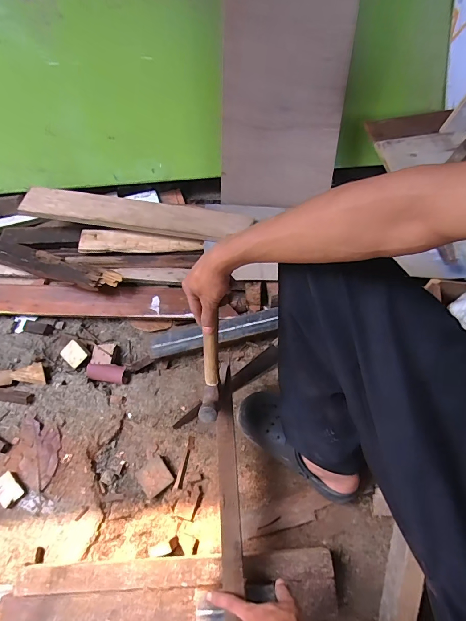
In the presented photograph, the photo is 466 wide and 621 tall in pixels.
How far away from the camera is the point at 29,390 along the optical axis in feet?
2.730

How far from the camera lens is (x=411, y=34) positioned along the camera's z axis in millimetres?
1143

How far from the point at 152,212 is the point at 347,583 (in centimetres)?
93.1

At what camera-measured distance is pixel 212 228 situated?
3.160 ft

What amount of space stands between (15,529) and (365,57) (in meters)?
1.499

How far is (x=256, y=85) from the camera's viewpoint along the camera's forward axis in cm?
91.2

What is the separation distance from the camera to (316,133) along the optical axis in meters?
1.004

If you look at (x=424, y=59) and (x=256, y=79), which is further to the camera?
(x=424, y=59)

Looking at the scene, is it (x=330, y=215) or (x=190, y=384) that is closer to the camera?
(x=330, y=215)

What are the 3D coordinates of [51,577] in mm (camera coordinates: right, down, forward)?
(-307, 450, 603)

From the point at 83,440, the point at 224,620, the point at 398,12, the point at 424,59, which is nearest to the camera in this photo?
the point at 224,620

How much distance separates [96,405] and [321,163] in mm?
919

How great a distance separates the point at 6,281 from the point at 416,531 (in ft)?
3.441

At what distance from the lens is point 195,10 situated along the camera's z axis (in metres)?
0.853

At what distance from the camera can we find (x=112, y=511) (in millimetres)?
719

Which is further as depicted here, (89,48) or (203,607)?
(89,48)

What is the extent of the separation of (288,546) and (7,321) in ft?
2.782

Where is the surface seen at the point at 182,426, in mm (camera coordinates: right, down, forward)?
(-111, 259, 794)

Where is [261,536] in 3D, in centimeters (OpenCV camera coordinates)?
(5.4, 42.8, 67.6)

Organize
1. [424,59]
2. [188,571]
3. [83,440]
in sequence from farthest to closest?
1. [424,59]
2. [83,440]
3. [188,571]

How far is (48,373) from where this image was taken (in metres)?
0.872

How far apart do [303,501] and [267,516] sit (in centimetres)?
7.8

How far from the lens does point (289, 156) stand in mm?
1048
